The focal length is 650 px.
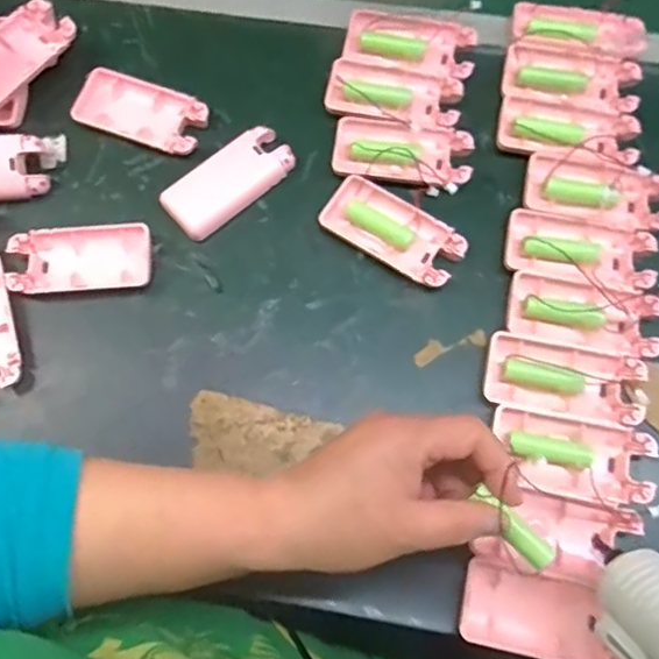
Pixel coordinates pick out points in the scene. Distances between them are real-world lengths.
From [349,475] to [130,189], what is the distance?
28.0cm

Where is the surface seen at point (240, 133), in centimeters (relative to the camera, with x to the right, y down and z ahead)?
(-6.4, -14.1, 46.4)

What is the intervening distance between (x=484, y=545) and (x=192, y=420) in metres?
0.192

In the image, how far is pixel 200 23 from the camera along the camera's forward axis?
50.1 cm

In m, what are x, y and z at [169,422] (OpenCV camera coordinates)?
(-0.103, 0.059, 0.414)

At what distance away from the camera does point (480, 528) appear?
315 millimetres

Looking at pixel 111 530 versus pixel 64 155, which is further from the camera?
pixel 64 155

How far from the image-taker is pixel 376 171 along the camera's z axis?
1.479 ft

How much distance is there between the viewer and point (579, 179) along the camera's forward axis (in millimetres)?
447

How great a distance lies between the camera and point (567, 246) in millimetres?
438

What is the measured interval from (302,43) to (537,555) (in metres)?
0.383

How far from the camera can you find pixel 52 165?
47.0 cm

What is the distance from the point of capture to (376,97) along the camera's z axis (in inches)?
18.75

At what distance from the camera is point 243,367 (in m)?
0.425

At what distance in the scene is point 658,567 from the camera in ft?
1.036

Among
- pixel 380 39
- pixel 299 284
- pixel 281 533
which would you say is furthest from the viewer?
pixel 380 39

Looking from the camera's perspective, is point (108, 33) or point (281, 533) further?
point (108, 33)

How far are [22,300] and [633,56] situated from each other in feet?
1.532

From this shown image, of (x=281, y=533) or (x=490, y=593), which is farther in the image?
(x=490, y=593)

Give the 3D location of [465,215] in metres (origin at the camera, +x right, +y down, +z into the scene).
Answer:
(0.094, -0.079, 0.455)

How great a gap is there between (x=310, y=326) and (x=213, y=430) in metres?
0.092

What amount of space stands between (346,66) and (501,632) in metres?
0.389

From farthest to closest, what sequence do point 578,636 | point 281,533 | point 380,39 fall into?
point 380,39 → point 578,636 → point 281,533
